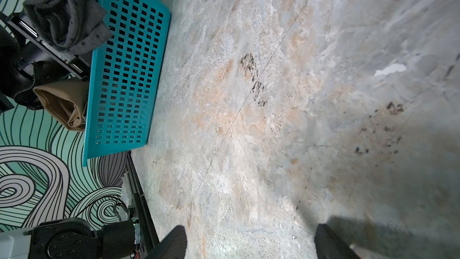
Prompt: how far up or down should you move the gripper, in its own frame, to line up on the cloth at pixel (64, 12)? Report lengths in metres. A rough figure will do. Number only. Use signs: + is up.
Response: 0.13

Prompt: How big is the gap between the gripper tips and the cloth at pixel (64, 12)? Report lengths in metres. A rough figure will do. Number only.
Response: 0.36

